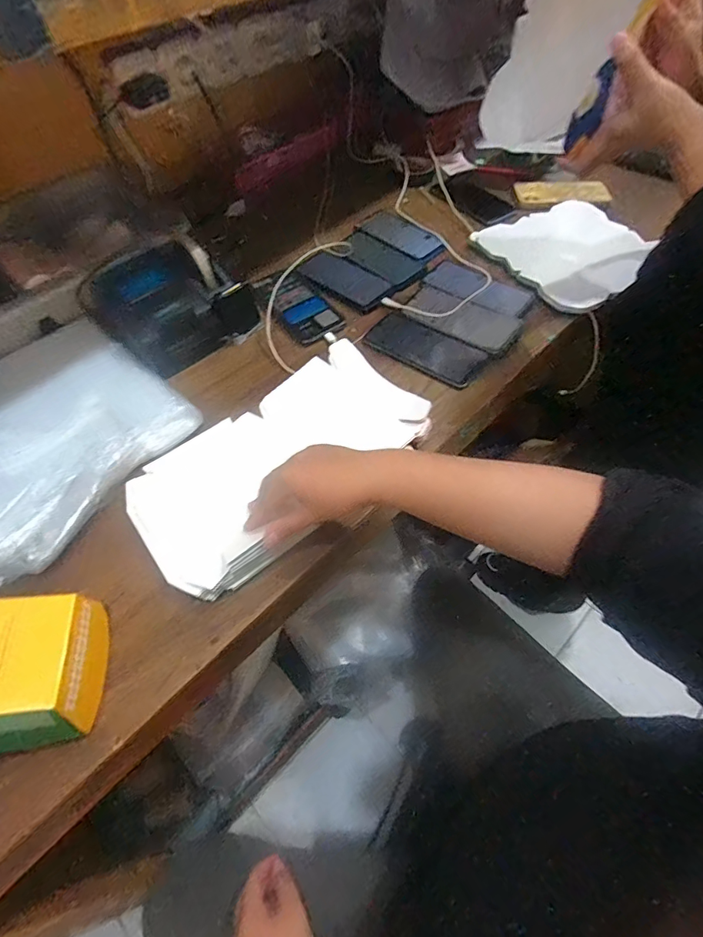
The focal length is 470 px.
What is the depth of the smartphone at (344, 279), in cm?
73.4
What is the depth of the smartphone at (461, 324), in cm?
67.2
